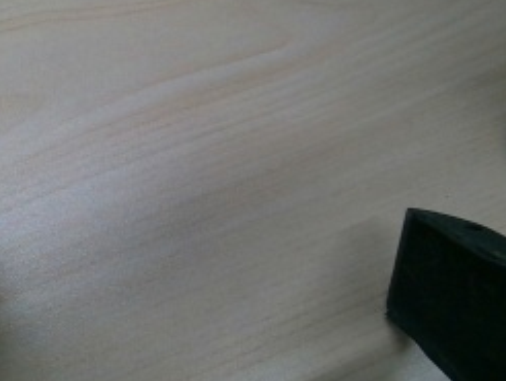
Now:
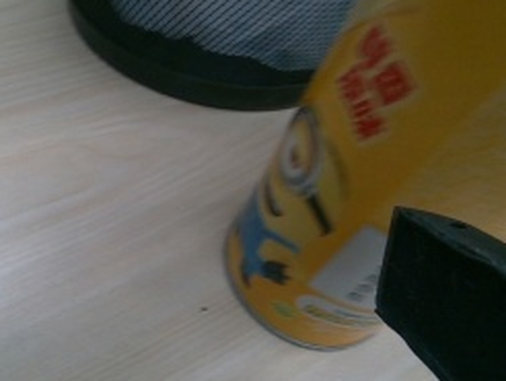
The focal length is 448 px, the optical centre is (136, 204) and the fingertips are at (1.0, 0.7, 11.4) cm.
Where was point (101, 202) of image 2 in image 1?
[308, 65]
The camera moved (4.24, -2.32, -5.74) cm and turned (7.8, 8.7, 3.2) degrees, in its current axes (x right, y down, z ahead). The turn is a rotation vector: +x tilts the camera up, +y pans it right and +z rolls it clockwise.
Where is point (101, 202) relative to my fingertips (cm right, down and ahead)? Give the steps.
Match in image 1: (308, 65)
Lens distortion: small
With the camera's turn undone = (308, 65) rotated by (-7.8, -8.7, -3.2) degrees = (224, 127)
Disparity in x = 224 - 101 = 123 px
Pixels from centre = 224 - 136 = 88 px
Depth = (focal length · move right - pixels from centre · move ahead) / disparity = (448 · 4.24 - 88 · (-5.74)) / 123 = (1899.52 - (-505.12)) / 123 = 2404.64 / 123 = 19.5 cm
Right of the camera = (x - centre x) · depth / focal length = (101 - 136) · 19.5 / 448 = -1.5 cm
Down from the camera = (y - centre y) · depth / focal length = (202 - 204) · 19.5 / 448 = -0.1 cm
Offset = (right, down, depth) - fingertips = (-1.5, -0.1, 19.5) - (1.0, 0.7, 11.4) = (-2.5, -0.8, 8.1) cm
If I closed now, would that point be between the fingertips? no
